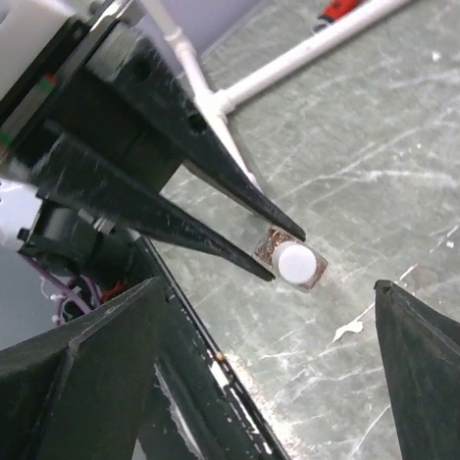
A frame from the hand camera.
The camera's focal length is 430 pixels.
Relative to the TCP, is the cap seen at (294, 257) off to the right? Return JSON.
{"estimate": true}
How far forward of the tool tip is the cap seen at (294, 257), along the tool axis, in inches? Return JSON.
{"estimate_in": 1.5}
